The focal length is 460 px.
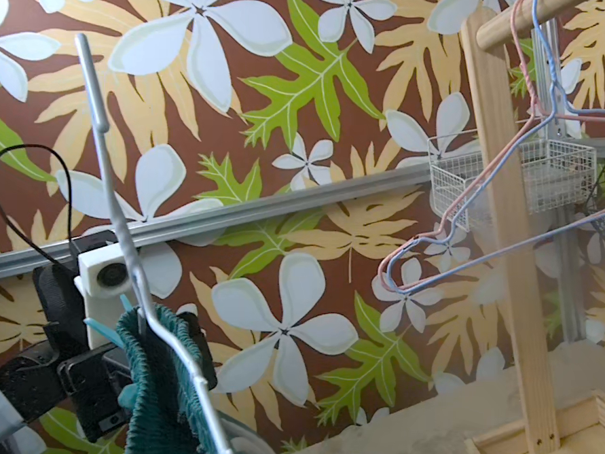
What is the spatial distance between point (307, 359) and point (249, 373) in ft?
0.334

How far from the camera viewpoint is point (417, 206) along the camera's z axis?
2.794ft

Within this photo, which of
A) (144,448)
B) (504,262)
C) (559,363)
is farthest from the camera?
(559,363)

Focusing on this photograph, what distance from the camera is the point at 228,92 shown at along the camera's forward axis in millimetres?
801

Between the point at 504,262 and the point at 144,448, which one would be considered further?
the point at 504,262

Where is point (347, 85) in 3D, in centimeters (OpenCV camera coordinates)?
(8.5, -22.7, 81.3)

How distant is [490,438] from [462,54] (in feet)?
2.059

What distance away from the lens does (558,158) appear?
79.3 centimetres

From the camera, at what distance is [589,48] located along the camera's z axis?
2.326ft

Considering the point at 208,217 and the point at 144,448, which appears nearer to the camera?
the point at 144,448

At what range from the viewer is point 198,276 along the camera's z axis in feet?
2.748

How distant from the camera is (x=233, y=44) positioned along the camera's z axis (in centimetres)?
79.2

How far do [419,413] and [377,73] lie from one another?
1.905 ft

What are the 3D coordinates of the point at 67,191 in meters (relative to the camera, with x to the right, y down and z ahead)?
(-0.321, -0.044, 0.800)

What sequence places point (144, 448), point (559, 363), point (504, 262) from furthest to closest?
point (559, 363) > point (504, 262) > point (144, 448)

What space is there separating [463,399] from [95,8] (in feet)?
2.689

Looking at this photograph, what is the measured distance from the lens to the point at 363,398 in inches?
35.27

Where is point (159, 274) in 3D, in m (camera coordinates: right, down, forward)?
(-0.213, 0.074, 0.833)

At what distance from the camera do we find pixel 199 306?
84.6 centimetres

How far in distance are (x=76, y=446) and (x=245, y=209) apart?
0.436m

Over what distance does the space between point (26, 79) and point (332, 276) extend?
0.505 meters

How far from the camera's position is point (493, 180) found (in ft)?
1.753

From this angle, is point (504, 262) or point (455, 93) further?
point (455, 93)
